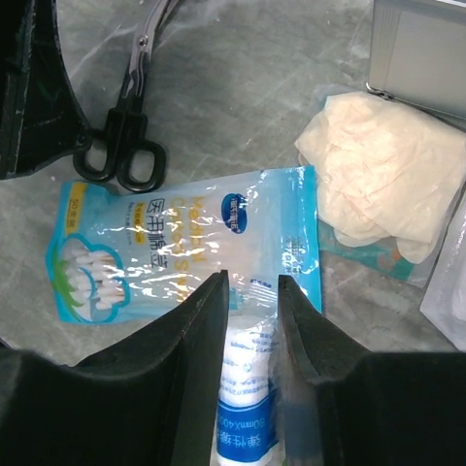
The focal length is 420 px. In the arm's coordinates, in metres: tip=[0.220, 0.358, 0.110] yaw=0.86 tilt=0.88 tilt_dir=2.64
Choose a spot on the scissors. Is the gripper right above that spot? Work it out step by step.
Scissors: at (126, 123)
Going straight down, the gripper lands at: (297, 262)
Gap right in the image ≈ -0.106 m
Gap up in the image ≈ 0.084 m
Image right, in the arm's axes = (cos(yaw), sin(yaw)) = (cos(0.86), sin(0.86)) = (0.652, 0.758)
Image up, in the arm's axes = (-sin(yaw), cos(yaw)) = (-0.758, 0.652)
Move = gap right * image right + gap up * image up = -0.106 * (0.652, 0.758) + 0.084 * (-0.758, 0.652) = (-0.133, -0.026) m
Target = tip + move = (0.220, 0.358) + (-0.133, -0.026) = (0.087, 0.332) m
Distance to move = sqrt((-0.133)^2 + (-0.026)^2) = 0.136 m
Lined up (within 0.02 m)? 0.136 >= 0.02, so no
